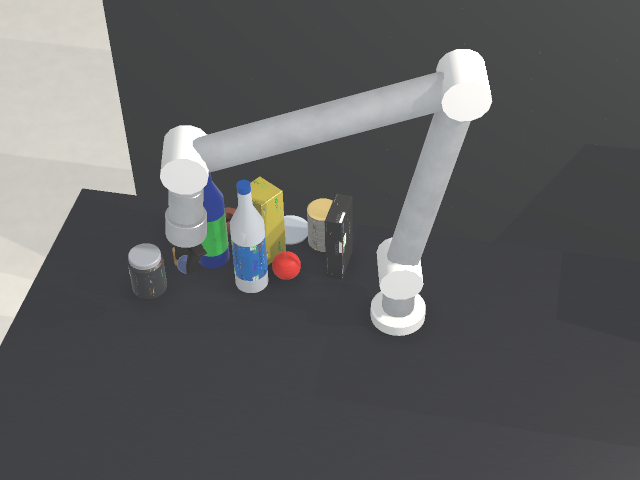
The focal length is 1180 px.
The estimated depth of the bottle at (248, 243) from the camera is 259 cm.
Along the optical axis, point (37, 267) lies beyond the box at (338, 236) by 130 cm.
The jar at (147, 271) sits 263 cm from the camera.
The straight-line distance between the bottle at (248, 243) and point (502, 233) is 92 cm.
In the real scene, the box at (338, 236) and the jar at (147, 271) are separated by 43 cm, point to point.
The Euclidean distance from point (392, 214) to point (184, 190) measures 109 cm.
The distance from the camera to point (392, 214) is 328 cm.
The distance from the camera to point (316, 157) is 319 cm.
